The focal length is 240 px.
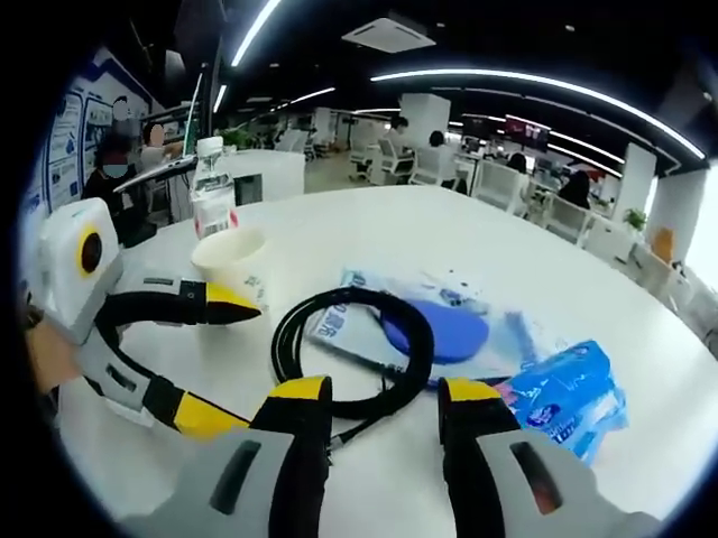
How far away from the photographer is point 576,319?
0.881 ft

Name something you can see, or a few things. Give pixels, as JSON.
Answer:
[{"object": "blue tissue pack", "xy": [567, 395]}]

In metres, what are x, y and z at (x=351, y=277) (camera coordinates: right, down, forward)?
(-0.032, 0.006, 0.269)

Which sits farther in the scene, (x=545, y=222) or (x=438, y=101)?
(x=438, y=101)

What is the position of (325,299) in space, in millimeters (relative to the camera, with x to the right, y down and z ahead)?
(-52, 27, 225)

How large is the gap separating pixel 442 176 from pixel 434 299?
11.209ft

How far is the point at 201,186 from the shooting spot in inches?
7.42

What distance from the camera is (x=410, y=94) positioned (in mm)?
4059

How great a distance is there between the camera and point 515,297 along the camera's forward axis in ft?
1.00

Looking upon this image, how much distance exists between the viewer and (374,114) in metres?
4.53

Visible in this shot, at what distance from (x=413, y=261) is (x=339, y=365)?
0.714ft

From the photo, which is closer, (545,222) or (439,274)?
(439,274)

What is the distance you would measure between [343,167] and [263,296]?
4890 mm

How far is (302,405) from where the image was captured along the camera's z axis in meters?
0.07

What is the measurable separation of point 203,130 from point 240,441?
0.88m

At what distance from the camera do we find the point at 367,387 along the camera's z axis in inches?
6.90

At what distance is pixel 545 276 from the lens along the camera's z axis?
0.38 m

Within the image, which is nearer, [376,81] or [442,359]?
[442,359]
